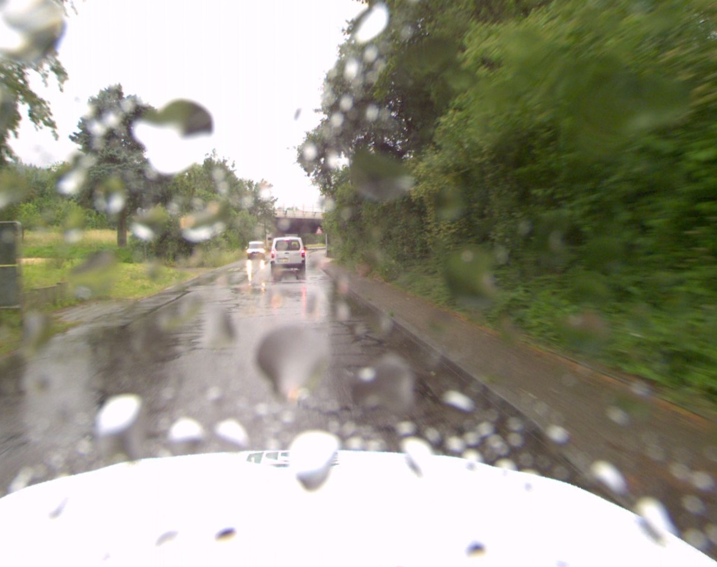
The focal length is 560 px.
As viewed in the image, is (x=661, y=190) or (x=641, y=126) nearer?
(x=641, y=126)

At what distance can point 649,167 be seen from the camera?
19.7 feet

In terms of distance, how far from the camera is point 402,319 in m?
10.2

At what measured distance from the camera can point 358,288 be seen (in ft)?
54.9

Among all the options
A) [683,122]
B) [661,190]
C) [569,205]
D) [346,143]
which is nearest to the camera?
[683,122]

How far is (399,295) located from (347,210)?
11695mm

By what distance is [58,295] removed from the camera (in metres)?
14.0

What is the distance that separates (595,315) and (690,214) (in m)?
1.68

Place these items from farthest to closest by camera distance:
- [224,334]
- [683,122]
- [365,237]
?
[365,237]
[224,334]
[683,122]

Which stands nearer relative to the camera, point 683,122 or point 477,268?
point 683,122

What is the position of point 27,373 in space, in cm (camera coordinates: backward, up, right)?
(-1027, -175, -645)

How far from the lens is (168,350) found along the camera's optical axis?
8.08 m

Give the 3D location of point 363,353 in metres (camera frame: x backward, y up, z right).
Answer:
(-7.75, -0.92, 0.02)

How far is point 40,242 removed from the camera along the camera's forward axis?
119 feet

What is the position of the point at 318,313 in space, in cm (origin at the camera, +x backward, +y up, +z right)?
(-1202, -62, -91)

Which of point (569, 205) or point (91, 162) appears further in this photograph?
point (91, 162)

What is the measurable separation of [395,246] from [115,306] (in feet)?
28.7

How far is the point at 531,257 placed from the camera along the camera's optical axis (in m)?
9.21

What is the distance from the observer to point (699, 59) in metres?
5.03

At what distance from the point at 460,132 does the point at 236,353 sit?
5.48 m

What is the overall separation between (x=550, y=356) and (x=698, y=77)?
3153 millimetres

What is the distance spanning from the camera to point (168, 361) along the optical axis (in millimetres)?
7293

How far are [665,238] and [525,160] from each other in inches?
126
